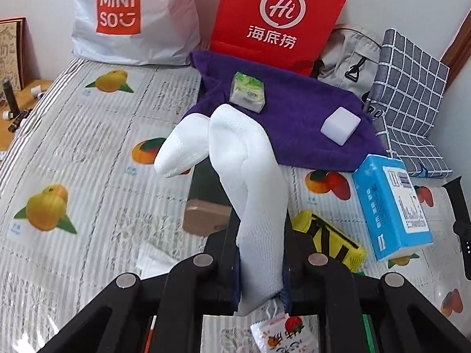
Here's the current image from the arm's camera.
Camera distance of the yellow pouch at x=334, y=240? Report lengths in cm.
28.1
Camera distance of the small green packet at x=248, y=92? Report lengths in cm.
39.5
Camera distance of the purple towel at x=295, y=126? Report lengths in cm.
42.9
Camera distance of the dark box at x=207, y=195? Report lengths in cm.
22.7
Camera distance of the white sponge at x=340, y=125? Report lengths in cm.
42.7
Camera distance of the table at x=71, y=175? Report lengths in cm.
24.2
